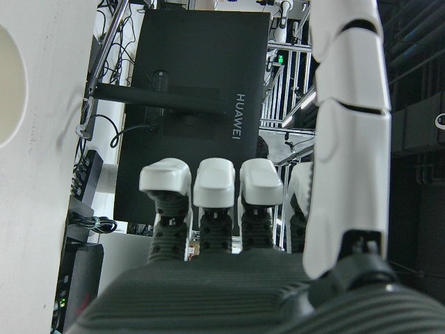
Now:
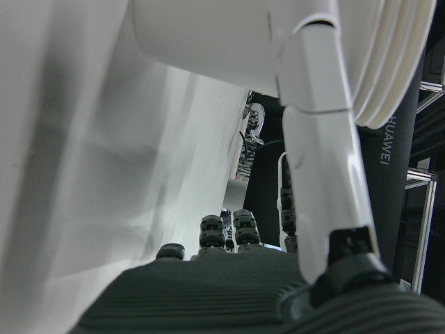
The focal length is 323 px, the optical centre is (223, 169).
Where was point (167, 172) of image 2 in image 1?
out of view
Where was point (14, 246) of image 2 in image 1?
out of view
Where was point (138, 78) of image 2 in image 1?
out of view
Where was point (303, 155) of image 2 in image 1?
moved
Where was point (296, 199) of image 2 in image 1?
on the gripper
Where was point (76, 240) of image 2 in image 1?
out of view
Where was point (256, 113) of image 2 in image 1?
hidden
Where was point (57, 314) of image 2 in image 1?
out of view
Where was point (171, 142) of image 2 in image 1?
out of view
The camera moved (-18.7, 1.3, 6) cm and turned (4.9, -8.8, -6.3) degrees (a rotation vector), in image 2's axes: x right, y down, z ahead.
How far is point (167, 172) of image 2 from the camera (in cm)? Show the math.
Match in image 1: out of view, so can't triangulate
Depth by eye ≈ 24.5 cm
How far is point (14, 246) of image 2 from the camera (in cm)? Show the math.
Match in image 1: out of view, so can't triangulate
Depth by eye ≈ 11.2 cm
